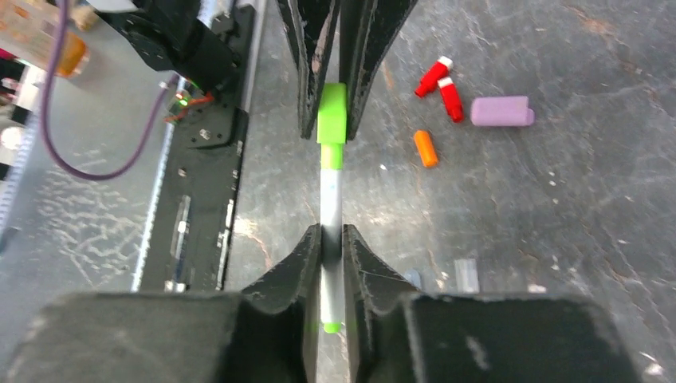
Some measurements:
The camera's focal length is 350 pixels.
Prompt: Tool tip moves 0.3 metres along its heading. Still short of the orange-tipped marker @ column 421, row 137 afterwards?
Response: No

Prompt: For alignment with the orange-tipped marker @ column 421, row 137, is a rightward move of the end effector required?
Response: Yes

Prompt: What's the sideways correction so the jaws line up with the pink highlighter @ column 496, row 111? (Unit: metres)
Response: 0.125 metres right

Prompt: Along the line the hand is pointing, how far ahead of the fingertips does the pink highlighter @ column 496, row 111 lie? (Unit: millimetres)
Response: 135 millimetres

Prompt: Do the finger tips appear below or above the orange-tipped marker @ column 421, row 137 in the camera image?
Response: Below

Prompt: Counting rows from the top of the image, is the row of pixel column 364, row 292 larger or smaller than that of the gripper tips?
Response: Larger

